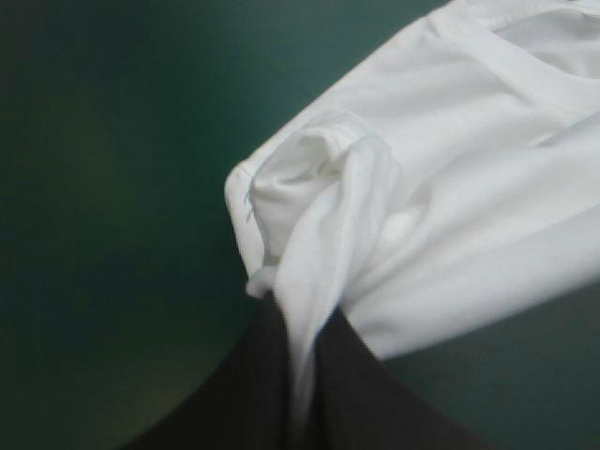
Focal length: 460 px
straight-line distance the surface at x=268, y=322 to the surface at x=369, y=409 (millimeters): 34
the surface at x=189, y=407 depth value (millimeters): 70
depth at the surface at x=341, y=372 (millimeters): 79
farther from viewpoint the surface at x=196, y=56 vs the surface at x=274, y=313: surface at x=196, y=56
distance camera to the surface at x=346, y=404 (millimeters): 69
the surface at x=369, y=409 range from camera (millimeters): 68
